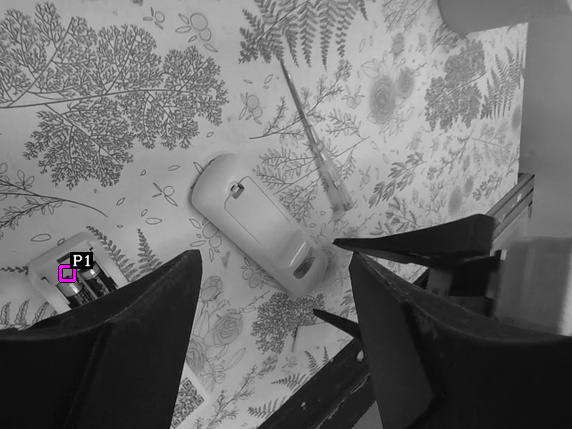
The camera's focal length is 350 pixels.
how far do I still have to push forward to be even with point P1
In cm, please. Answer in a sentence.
In the pointing direction, the distance still to close between the jaws and point P1 is 0.8 centimetres.
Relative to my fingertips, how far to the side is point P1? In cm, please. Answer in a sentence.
The TCP must translate sideways to align with point P1, by 10.6 centimetres to the left.
